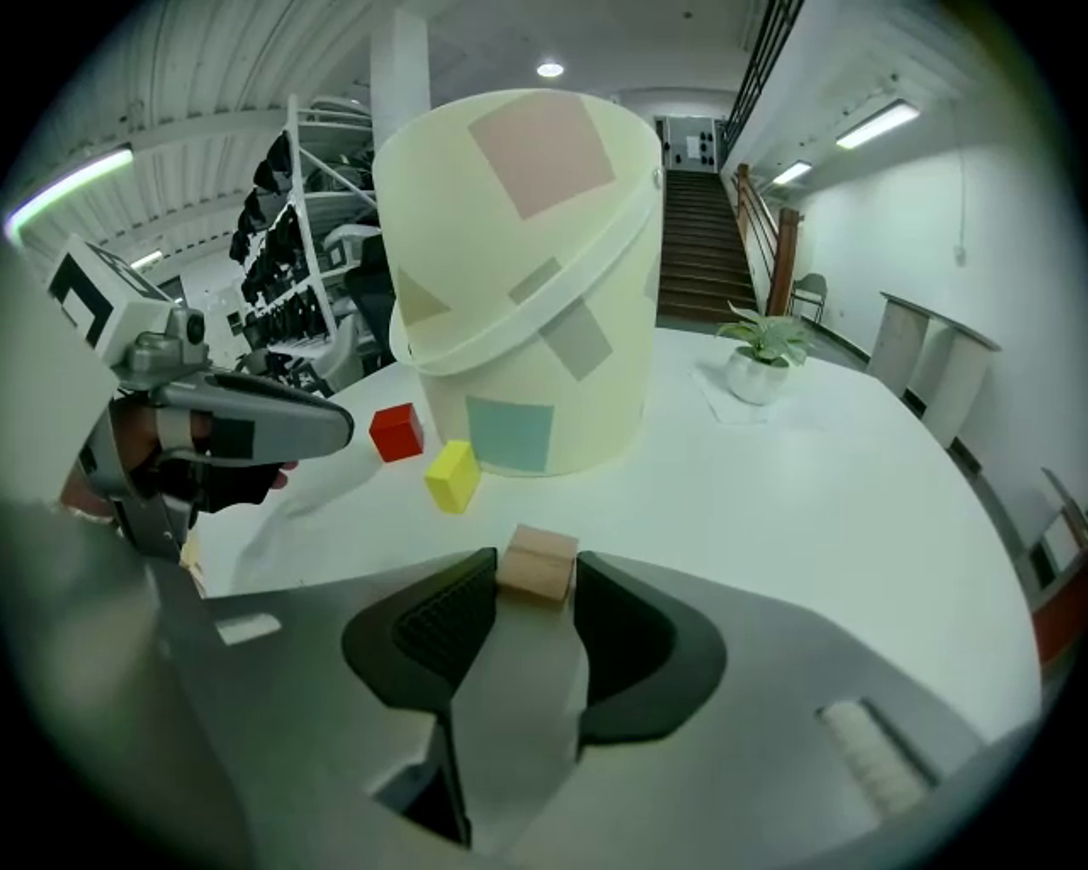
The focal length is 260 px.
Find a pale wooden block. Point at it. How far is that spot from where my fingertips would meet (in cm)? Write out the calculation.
Where the fingertips would meet: at (525, 549), depth ≈ 10.7 cm
Pale wooden block: at (539, 563), depth ≈ 9.9 cm
Ahead = object depth - fingertip depth = 9.9 - 10.7 = -0.8 cm
Right of the fingertips ≈ 0.6 cm
Down from the fingertips ≈ 0.3 cm
Total distance = √(ahead² + right² + down²) = √((-0.8)² + 0.6² + 0.3²) = 1.0 cm
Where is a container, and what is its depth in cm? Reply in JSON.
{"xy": [517, 281], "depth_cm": 9.0}
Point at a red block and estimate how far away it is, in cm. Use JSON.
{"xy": [395, 432], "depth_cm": 16.2}
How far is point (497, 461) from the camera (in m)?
0.15
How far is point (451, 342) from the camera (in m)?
0.11
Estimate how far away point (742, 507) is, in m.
0.12
